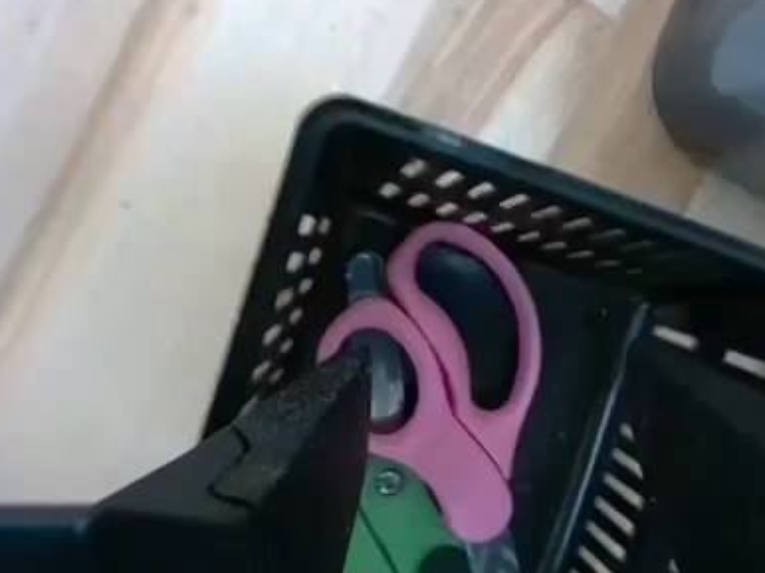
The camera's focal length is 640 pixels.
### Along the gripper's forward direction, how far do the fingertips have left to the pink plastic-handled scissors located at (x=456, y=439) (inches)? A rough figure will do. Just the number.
1

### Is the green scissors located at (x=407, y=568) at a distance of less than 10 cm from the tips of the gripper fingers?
Yep

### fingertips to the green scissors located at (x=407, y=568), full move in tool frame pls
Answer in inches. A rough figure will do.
1 left, 3 down, 1 forward

